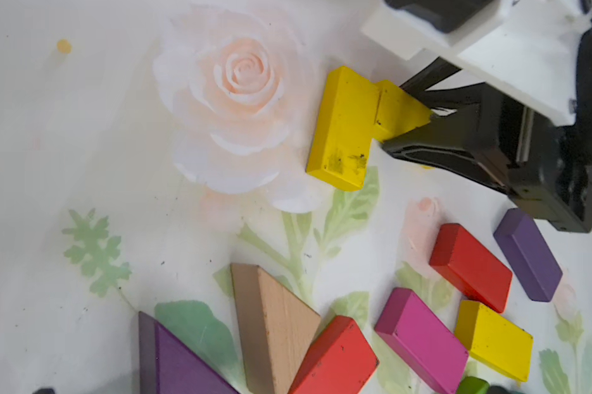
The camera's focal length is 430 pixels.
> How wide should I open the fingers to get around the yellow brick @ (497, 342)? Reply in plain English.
I'd put it at 3.4 cm.
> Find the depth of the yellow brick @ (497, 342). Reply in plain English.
Estimated at 27.7 cm.
